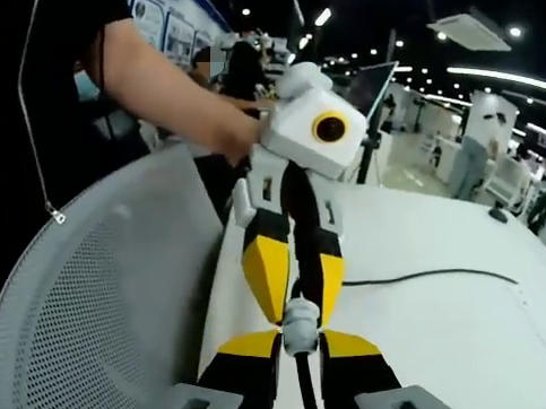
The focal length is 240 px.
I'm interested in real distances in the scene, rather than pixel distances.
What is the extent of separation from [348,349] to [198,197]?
13.46 inches

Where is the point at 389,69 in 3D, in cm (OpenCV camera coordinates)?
(32.3, -39.2, 54.7)

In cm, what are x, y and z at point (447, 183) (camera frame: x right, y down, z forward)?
(285.3, -38.4, 318.8)

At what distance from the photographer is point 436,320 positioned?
0.255m

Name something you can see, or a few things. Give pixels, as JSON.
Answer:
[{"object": "small white cable gland", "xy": [302, 325]}, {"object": "thin black cable", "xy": [305, 399]}]

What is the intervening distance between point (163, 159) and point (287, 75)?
0.695ft

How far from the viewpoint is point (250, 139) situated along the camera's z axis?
25.8cm

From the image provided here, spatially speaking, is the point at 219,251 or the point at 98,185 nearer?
the point at 98,185

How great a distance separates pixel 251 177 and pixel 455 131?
5951 mm

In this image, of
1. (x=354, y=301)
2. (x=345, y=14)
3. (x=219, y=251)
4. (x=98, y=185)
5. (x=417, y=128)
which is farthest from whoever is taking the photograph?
(x=417, y=128)

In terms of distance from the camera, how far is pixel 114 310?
171 mm

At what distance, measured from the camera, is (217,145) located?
275mm

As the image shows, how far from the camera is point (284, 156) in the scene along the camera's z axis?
19.3 centimetres

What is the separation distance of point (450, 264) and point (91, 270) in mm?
561

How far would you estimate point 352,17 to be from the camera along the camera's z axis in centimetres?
354.5

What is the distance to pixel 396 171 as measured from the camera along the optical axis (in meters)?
3.481

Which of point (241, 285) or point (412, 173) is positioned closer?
point (241, 285)

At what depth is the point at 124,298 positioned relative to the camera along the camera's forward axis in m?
0.189
